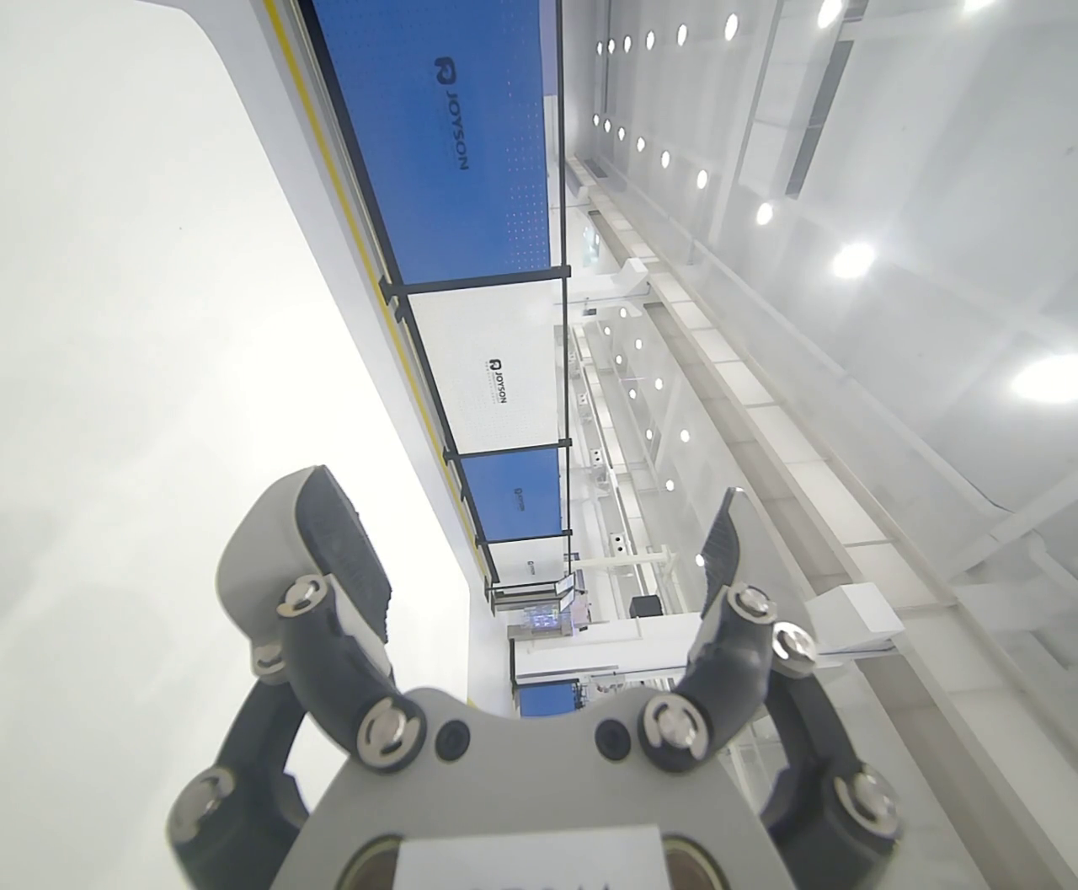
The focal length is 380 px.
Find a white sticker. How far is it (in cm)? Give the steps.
Location: (596, 857)
Endpoints: (398, 857), (664, 857)
Size in the image = 664 - 398 = 266 px
Physical size ≈ 3.3 cm
Depth = focal length × physical size / size in the image = 380 × 3.3 / 266 = 4.7 cm
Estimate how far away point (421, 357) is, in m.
2.300
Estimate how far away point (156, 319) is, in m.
0.220
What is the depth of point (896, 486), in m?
2.725
